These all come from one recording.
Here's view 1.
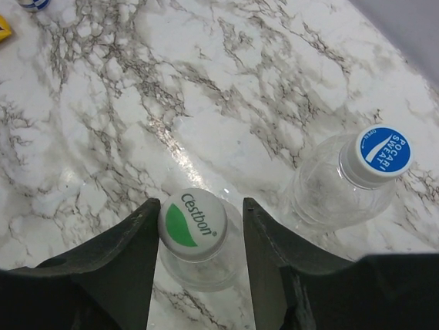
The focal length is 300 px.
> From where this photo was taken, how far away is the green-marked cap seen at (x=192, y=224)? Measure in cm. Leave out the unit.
14.2
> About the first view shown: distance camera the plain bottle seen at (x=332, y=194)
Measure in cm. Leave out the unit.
19.1
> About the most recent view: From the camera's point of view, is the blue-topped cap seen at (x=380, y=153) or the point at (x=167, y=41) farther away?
point at (x=167, y=41)
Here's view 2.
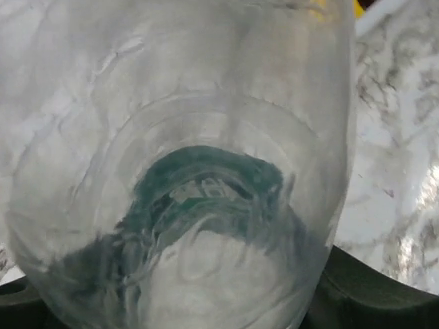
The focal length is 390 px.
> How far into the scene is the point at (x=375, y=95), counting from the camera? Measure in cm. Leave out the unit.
40.0
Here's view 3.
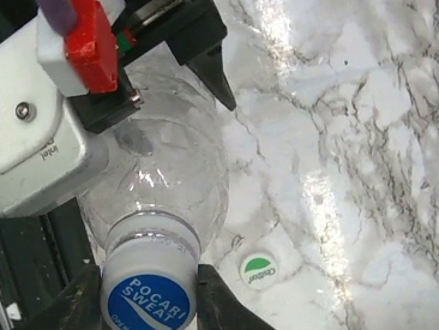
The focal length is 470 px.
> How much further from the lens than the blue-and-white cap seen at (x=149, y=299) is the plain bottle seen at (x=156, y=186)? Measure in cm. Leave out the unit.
3.8
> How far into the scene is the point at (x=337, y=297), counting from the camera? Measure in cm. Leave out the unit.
39.2
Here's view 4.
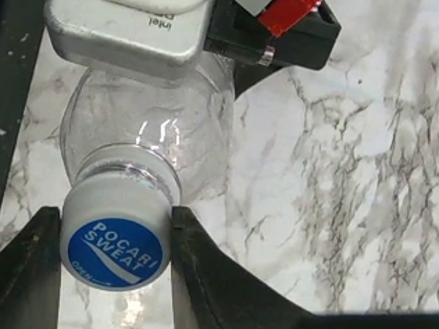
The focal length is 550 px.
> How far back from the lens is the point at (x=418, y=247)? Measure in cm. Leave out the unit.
46.5
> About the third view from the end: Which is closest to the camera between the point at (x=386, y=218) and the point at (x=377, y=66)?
point at (x=386, y=218)
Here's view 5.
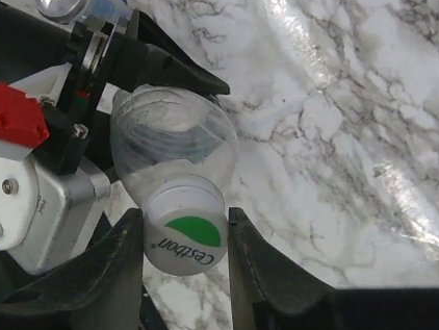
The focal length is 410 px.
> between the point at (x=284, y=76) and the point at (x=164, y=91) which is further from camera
point at (x=284, y=76)
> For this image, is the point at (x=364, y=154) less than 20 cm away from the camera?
no
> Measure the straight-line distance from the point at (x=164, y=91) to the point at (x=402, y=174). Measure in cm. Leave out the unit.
26.6
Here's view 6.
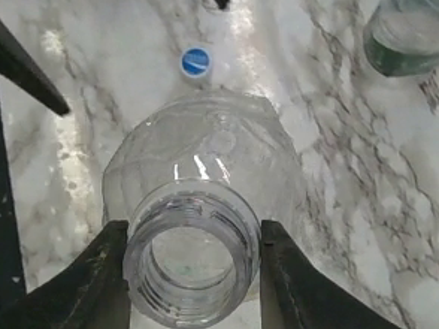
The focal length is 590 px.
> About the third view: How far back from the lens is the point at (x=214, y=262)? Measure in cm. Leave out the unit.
39.3
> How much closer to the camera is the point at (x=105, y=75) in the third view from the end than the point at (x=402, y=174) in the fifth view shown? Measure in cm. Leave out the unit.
21.1
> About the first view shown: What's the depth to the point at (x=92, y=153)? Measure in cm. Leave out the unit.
39.8
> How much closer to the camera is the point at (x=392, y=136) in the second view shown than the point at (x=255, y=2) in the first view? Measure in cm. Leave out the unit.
6.8
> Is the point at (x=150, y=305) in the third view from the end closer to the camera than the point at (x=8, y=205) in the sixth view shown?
yes
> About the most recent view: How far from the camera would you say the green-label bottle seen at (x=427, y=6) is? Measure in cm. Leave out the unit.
36.0
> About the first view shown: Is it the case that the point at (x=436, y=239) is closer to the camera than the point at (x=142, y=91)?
yes
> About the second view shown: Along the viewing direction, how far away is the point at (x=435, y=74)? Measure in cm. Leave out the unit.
40.3
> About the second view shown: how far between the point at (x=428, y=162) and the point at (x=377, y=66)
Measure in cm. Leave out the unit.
11.6
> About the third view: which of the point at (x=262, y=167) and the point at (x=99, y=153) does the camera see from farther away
point at (x=262, y=167)
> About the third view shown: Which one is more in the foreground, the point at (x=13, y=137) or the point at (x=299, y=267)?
point at (x=13, y=137)
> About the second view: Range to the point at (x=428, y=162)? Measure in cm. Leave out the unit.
37.0
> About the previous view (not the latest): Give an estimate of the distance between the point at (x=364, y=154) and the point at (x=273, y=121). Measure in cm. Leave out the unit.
9.3
